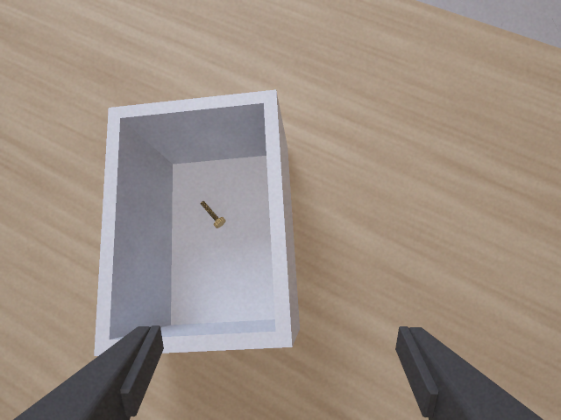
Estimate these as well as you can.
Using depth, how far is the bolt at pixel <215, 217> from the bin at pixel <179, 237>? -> 2.5 cm
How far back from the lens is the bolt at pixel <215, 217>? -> 20.2 cm
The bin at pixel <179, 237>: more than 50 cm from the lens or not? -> no
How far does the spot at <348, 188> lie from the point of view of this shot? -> 20.6 cm
